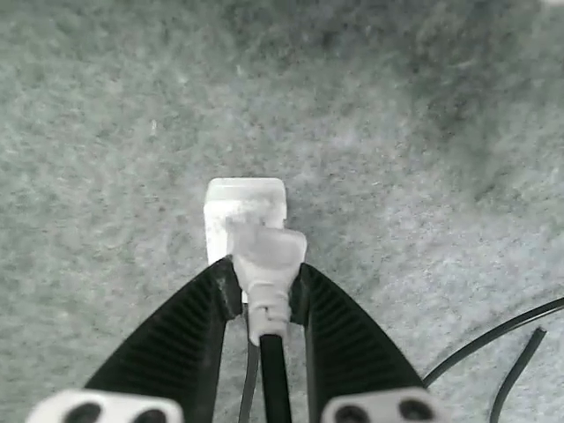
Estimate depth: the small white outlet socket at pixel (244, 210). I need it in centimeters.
around 13.9 cm

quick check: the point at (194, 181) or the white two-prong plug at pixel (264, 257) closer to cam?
the white two-prong plug at pixel (264, 257)

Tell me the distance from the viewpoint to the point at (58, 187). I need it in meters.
around 0.155 m

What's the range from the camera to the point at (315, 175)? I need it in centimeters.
around 16.3 cm

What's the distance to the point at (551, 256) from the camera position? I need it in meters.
around 0.192 m

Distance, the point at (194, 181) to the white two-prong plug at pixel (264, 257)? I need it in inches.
around 2.2 in

